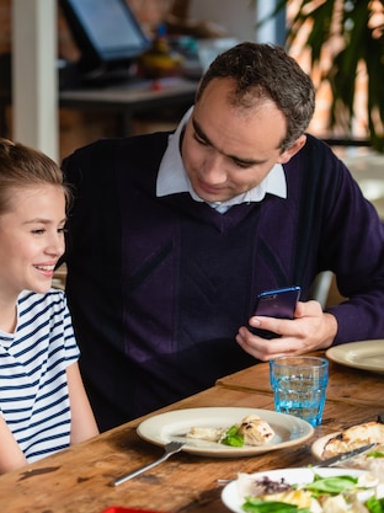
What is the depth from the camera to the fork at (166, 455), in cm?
263.3
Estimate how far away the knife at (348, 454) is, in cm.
259.5
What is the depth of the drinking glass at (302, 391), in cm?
283.0
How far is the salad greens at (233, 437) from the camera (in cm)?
269.0
